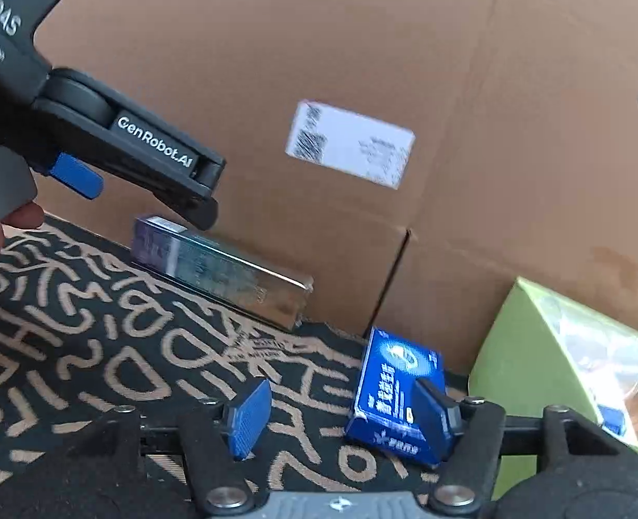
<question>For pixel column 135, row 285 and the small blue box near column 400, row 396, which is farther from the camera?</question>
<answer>pixel column 135, row 285</answer>
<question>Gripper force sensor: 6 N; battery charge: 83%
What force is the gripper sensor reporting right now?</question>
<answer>6 N</answer>
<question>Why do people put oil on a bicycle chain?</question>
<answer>Oil reduces friction and wear and helps keep the chain from rusting.</answer>
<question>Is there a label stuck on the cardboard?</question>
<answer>Yes, there is.</answer>
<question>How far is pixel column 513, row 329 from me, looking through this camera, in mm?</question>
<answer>219</answer>
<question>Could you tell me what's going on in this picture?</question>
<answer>A black gripper with blue pads is near a few small packages on a dark patterned cloth in front of cardboard, while another hand-held gripper reaches in from the left.</answer>
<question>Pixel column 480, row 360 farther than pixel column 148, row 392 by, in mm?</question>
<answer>90</answer>
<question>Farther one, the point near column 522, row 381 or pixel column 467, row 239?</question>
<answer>pixel column 467, row 239</answer>
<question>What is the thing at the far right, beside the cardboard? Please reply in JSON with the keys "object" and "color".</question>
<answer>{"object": "slanted container with a clear front", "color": "light green"}</answer>
